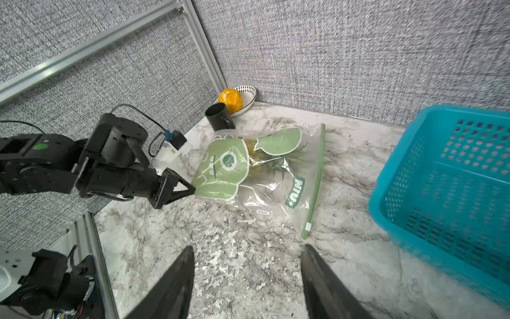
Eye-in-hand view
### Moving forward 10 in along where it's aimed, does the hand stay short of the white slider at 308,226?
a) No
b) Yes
a)

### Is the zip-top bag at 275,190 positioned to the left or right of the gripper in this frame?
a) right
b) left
a)

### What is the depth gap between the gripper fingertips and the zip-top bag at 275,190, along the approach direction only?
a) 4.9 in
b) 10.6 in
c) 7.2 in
b)

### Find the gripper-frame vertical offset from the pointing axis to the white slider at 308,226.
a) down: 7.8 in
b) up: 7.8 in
a)

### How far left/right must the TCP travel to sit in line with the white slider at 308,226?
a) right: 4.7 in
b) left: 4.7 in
a)

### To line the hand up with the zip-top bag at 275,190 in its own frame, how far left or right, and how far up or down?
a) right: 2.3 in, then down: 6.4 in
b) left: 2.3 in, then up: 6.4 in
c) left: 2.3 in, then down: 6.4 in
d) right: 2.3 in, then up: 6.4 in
a)

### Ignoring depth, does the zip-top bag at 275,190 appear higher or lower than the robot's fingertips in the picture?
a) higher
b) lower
a)

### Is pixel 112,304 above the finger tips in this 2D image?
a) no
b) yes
a)

